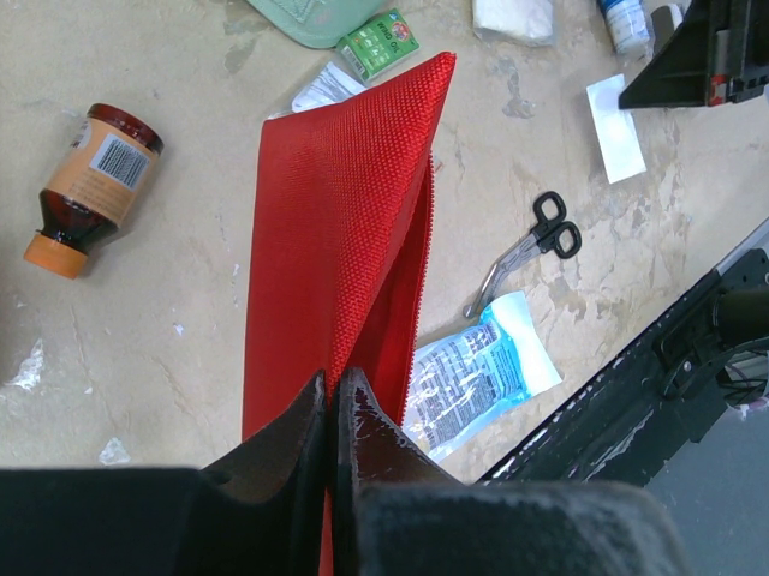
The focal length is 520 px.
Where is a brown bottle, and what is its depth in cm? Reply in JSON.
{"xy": [96, 185], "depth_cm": 28.3}
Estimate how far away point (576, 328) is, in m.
0.467
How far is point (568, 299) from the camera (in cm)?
46.5
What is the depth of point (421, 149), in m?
0.132
